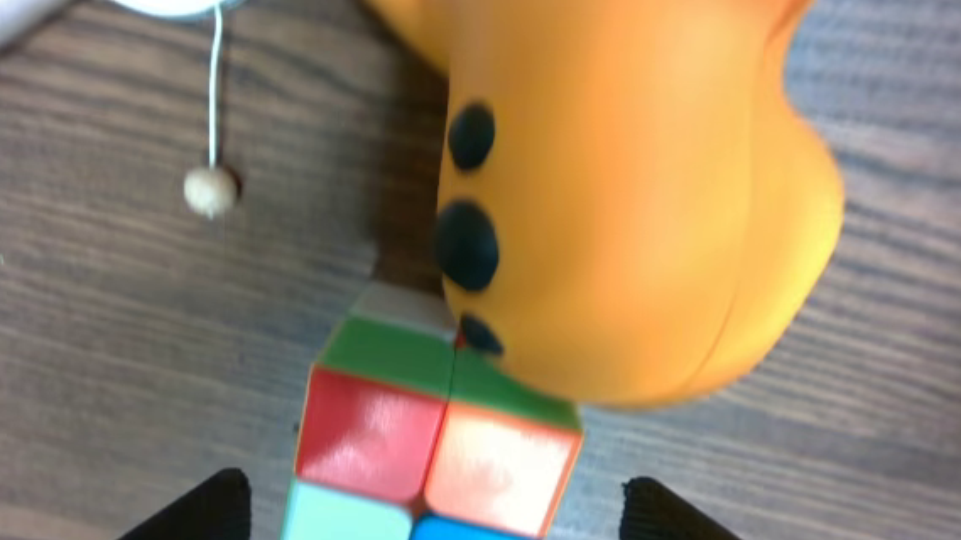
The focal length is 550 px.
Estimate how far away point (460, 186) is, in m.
0.078
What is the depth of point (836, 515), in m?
0.152
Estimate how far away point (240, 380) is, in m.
0.154
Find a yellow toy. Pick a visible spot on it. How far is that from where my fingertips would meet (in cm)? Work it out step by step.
Where the fingertips would meet: pixel (435, 496), depth: about 9.5 cm
Yellow toy: pixel (644, 196), depth: about 6.7 cm
Ahead = object depth - fingertip depth = 6.7 - 9.5 = -2.8 cm
Right of the fingertips: about 2.6 cm
Down from the fingertips: about -4.7 cm
Total distance = sqrt(ahead^2 + right^2 + down^2) = sqrt((-2.8)^2 + 2.6^2 + (-4.7)^2) = 6.1 cm
